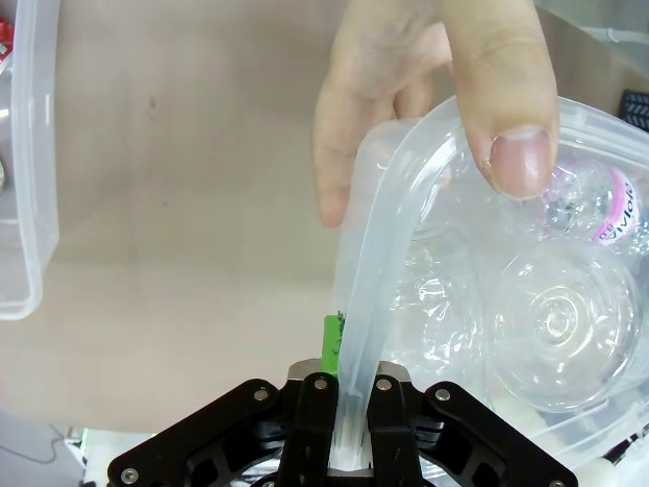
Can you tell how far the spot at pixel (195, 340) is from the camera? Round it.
40 cm, roughly.

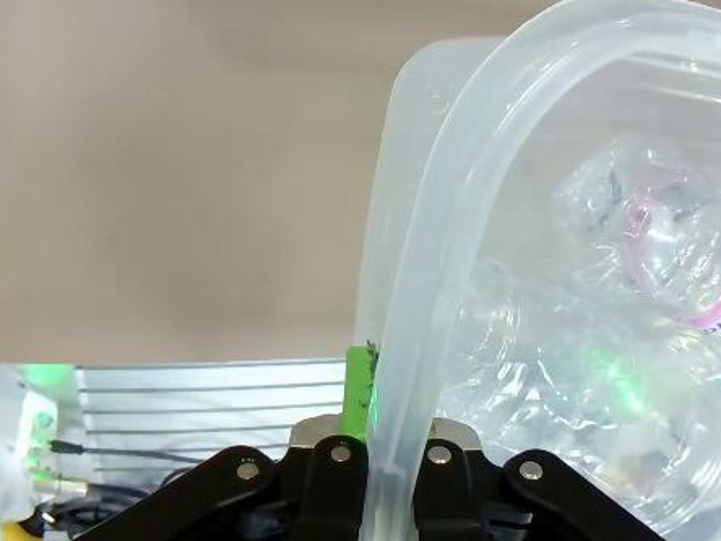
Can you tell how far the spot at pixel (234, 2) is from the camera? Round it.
30 cm, roughly.

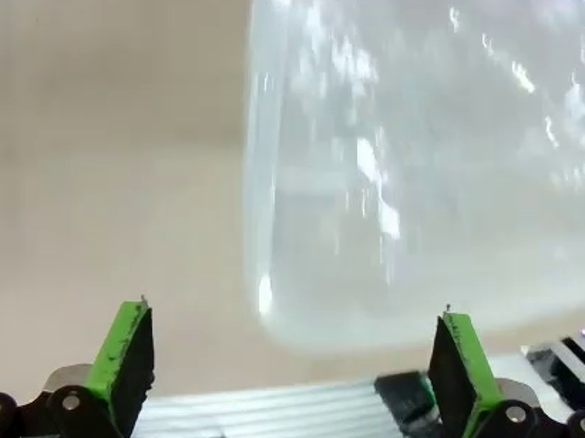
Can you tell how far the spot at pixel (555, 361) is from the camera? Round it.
235 cm, roughly.

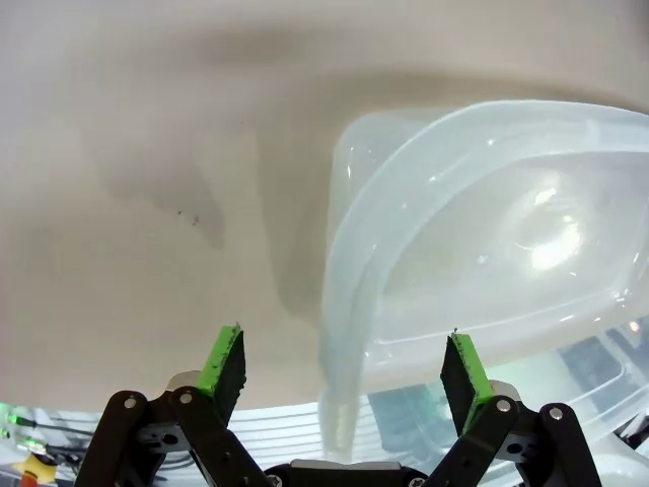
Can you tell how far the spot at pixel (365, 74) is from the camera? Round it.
14 cm, roughly.

